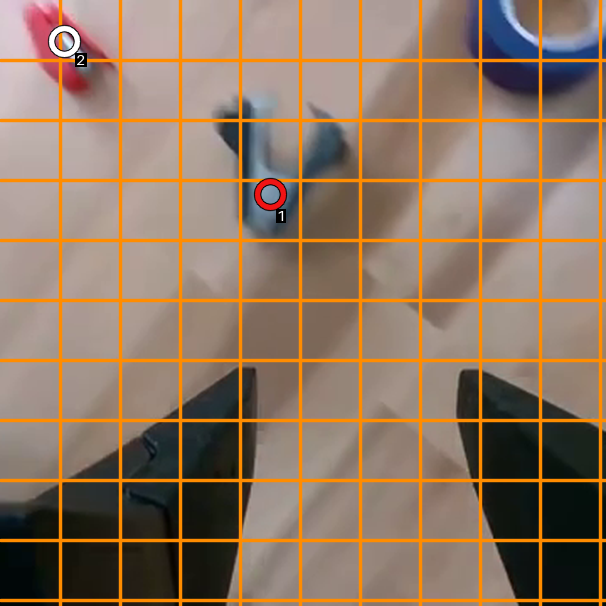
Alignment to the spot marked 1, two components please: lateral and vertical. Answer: Approximately 27 mm to the left and 22 mm up.
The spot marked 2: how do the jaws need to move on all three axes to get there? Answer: Move 119 mm to the left, 85 mm up and 169 mm forward.
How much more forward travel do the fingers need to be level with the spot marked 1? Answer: Roughly 133 mm.
